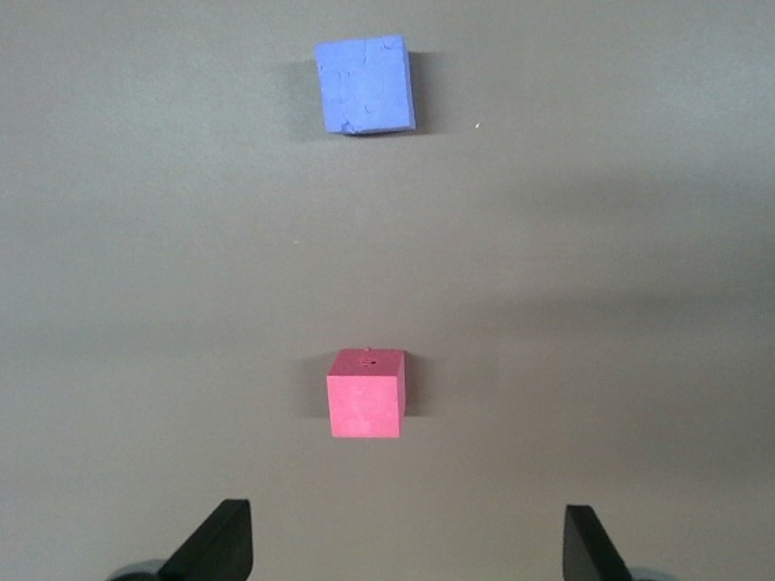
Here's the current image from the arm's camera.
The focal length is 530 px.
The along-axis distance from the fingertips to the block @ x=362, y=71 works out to 22 centimeters.
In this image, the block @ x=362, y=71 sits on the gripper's left.
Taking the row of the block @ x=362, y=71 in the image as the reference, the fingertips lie below it.
